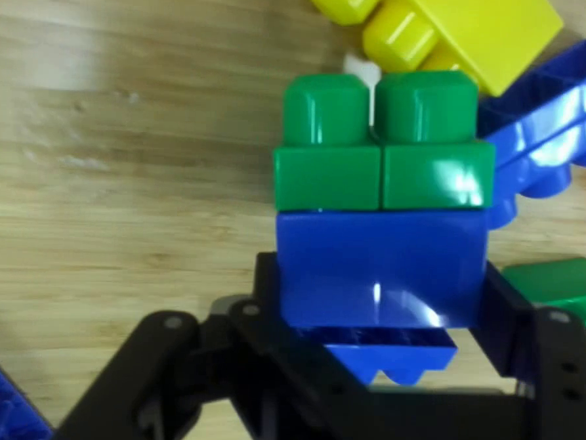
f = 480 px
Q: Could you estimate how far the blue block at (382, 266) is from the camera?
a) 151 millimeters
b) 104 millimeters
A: a) 151 millimeters
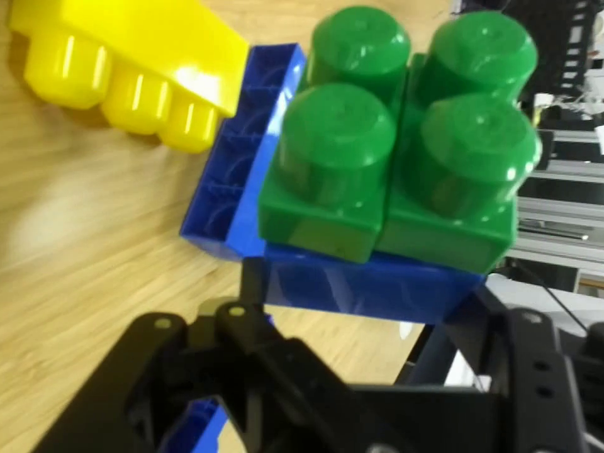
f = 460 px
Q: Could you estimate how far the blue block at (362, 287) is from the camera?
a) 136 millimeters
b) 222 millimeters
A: a) 136 millimeters
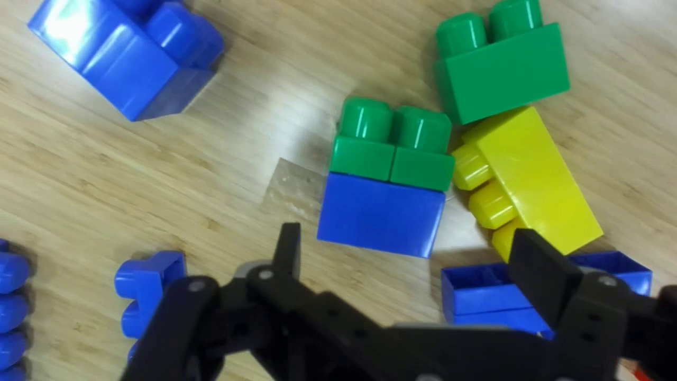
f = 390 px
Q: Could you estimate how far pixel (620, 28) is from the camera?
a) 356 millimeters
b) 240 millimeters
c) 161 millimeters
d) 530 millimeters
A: b) 240 millimeters
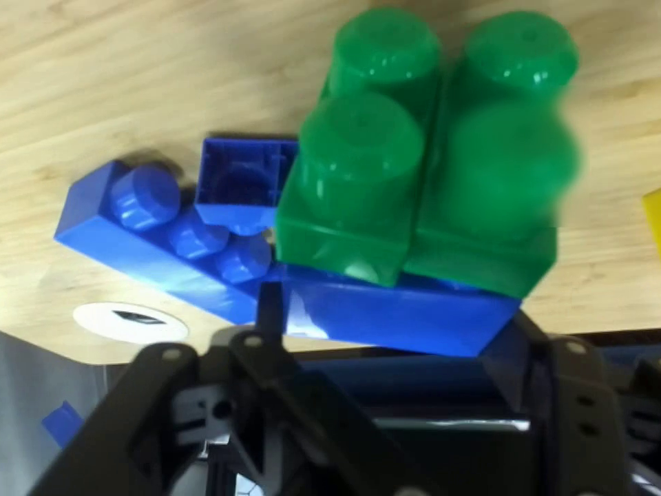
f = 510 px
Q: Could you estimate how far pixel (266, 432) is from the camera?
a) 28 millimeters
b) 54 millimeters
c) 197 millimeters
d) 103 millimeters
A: d) 103 millimeters
